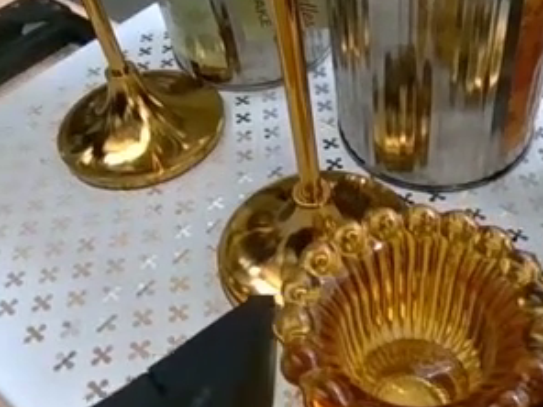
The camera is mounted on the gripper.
[request] What's the z-distance of point [208, 237] from the camera? Report lengths in m.
[reply] about 0.206 m
[request] How far is point [22, 224] beyond point [479, 96] as seen from the camera? Report lengths in m.
[reply] about 0.047 m
[request] Is it the case that point [327, 312] lies farther from the camera than point [197, 231]? Answer yes or no.
[reply] no
[request] Where along the depth axis is point [492, 134], counting from the camera? Report lengths in m.
[reply] about 0.192 m
[request] What distance separates point [465, 358] from the camera? Report lengths in m.
[reply] about 0.092 m
[request] Distance of point [465, 358] relative to point [492, 134]? Report lengths in m.
[reply] about 0.119 m
